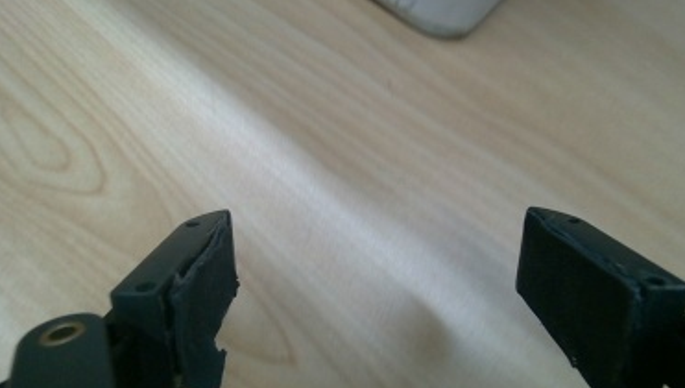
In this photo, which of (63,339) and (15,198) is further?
(15,198)

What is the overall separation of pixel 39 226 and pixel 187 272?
0.075m

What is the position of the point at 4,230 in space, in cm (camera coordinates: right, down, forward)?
(-9.5, 1.0, 11.2)

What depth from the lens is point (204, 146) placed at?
135 millimetres

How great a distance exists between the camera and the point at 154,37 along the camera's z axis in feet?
0.499

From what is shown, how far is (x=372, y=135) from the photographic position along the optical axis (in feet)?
0.488

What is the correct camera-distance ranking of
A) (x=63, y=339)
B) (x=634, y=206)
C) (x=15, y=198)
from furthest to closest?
(x=634, y=206) → (x=15, y=198) → (x=63, y=339)

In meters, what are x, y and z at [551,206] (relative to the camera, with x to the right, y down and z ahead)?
(0.078, 0.005, 0.149)

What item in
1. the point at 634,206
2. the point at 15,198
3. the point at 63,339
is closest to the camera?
the point at 63,339

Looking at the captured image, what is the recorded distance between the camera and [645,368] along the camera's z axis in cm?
6.4

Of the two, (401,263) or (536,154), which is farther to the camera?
(536,154)

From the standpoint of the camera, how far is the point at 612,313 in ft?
0.218

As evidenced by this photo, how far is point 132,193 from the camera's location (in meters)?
0.124

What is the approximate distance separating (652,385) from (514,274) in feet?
0.228

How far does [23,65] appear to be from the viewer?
137 mm

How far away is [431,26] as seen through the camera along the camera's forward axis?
174 millimetres

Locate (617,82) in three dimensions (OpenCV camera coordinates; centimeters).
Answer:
(12.9, -5.2, 18.7)

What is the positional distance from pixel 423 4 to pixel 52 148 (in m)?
0.148

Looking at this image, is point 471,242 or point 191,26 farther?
point 191,26

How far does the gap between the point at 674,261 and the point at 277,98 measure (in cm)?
16.0

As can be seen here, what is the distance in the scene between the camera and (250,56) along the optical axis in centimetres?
15.6

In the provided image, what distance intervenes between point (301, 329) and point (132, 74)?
10.6 cm

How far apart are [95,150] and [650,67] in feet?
0.801
